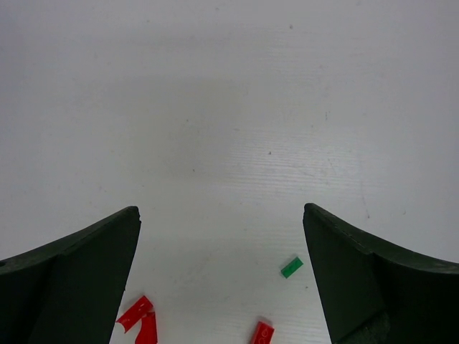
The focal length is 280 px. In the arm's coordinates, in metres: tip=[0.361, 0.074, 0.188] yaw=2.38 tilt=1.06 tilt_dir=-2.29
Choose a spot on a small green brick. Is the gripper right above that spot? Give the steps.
Small green brick: pixel (295, 264)
Where the gripper would land: (239, 218)
Gap right in the image ≈ 0.058 m
Gap up in the image ≈ -0.049 m
Image right, in the arm's axes = (cos(yaw), sin(yaw)) = (cos(2.38), sin(2.38)) = (-0.724, 0.690)
Image up, in the arm's axes = (-sin(yaw), cos(yaw)) = (-0.690, -0.724)
Move = gap right × image right + gap up × image up = 0.058 × (-0.724, 0.690) + (-0.049) × (-0.690, -0.724) = (-0.008, 0.075) m
Goal = tip + move = (0.361, 0.074) + (-0.008, 0.075) = (0.353, 0.149) m
Distance to move = √((-0.008)² + 0.075²) = 0.075 m
Lined up (within 0.02 m)? 0.075 ≥ 0.02, so no
